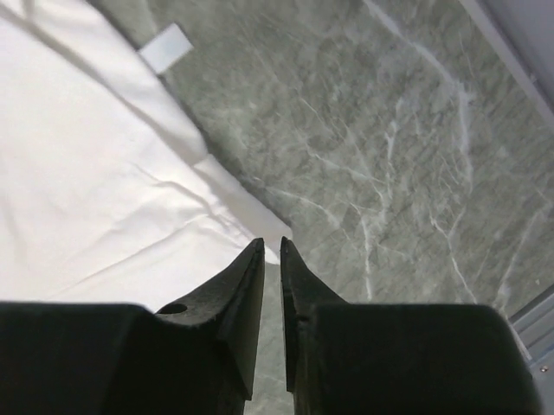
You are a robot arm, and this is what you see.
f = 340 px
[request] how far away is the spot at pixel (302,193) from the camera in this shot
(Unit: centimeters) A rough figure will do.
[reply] Roughly 24 cm
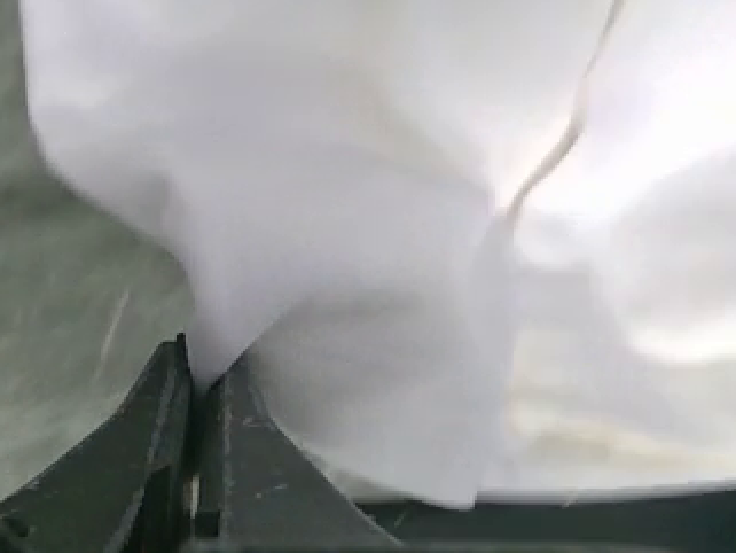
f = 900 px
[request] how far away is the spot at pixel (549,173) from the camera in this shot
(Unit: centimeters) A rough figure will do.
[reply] Roughly 22 cm
